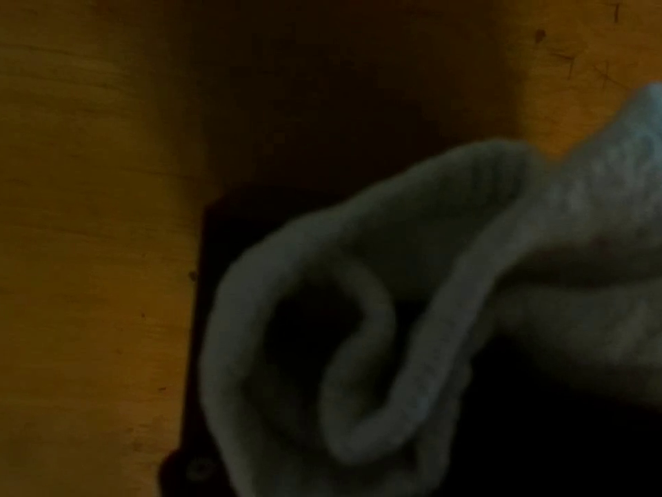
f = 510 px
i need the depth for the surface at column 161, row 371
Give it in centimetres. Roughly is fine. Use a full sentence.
Looking through the camera, the surface at column 161, row 371 is about 23cm away.

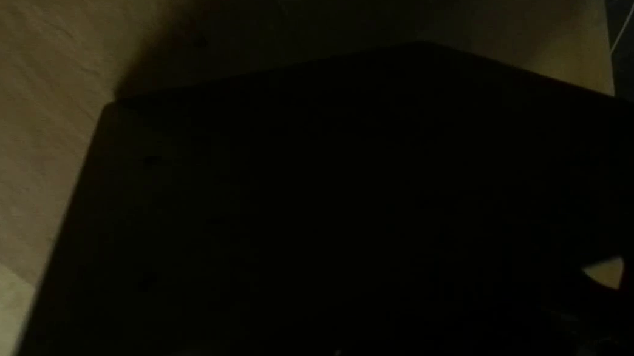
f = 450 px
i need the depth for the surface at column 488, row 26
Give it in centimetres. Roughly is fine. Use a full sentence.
Looking through the camera, the surface at column 488, row 26 is about 21cm away.

